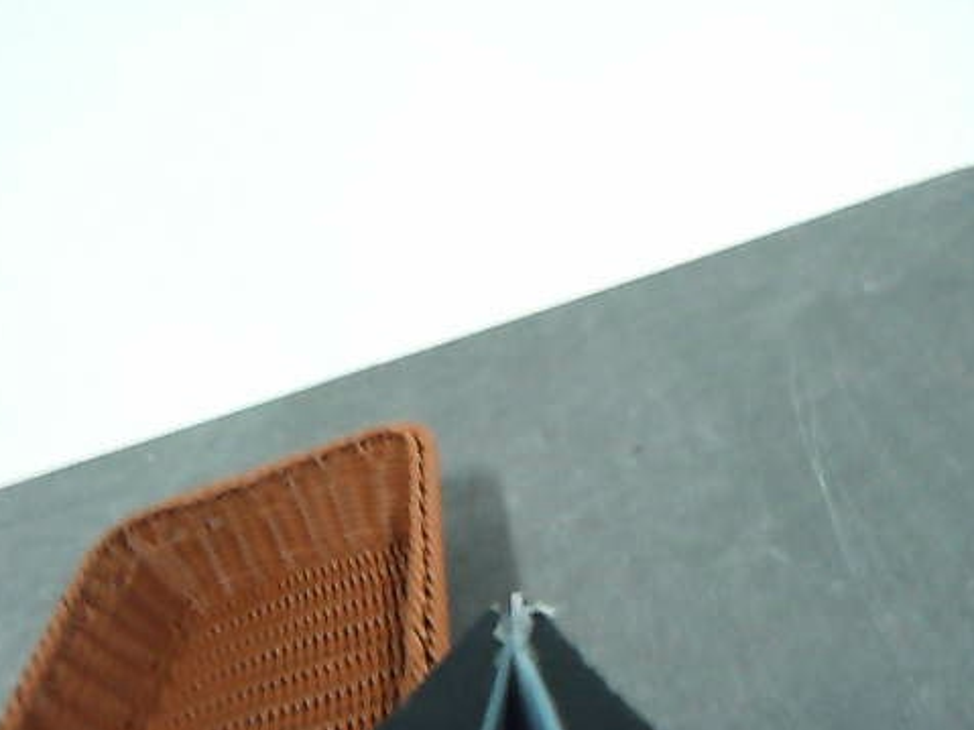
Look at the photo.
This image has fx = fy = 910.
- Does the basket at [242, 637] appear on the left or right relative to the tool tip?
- Left.
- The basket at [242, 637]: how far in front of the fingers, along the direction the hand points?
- 0.29 meters.
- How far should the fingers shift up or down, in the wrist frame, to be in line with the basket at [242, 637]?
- Down by 0.19 meters.
